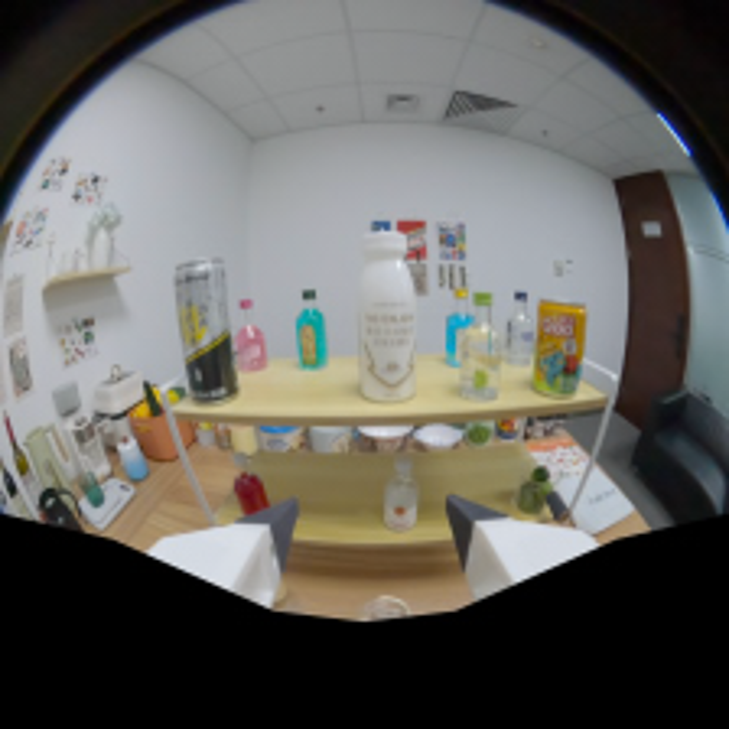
how long the white bottle at (x=388, y=304) in real life
(in metres) Format: JSON
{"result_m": 0.144}
To pick up the white bottle at (x=388, y=304), how wide is it across? (in metres) Format: JSON
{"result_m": 0.047}
Please report the distance between the lens and the white bottle at (x=388, y=304). (in metres) Format: JSON
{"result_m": 0.229}
